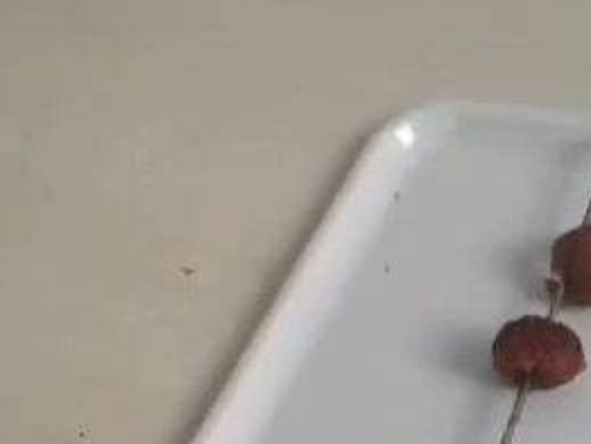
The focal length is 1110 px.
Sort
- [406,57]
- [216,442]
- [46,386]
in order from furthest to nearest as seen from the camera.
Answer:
1. [406,57]
2. [46,386]
3. [216,442]

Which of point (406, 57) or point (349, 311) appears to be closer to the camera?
point (349, 311)

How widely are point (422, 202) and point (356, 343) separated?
6.9 centimetres

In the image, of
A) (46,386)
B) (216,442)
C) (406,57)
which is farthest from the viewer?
(406,57)

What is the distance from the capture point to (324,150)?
0.484 metres

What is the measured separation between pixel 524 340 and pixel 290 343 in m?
0.088

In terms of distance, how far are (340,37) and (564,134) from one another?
130mm

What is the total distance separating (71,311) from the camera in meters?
0.463

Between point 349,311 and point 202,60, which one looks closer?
point 349,311

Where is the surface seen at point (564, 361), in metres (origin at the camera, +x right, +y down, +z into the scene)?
(0.086, 0.045, 0.364)

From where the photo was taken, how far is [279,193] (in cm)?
47.4

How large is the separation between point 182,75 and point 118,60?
0.144 ft

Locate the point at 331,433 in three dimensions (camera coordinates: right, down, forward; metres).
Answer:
(0.013, 0.073, 0.385)

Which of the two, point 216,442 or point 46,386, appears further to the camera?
point 46,386

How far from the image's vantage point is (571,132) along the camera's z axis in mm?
446

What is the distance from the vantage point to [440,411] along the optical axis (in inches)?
14.95

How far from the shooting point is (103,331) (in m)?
0.450

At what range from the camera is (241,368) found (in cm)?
41.0

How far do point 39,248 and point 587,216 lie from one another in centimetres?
23.4

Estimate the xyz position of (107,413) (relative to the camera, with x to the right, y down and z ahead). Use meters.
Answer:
(-0.072, 0.074, 0.421)

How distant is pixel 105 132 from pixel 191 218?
85 mm

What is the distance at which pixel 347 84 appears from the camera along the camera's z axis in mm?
508

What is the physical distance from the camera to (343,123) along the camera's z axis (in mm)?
492
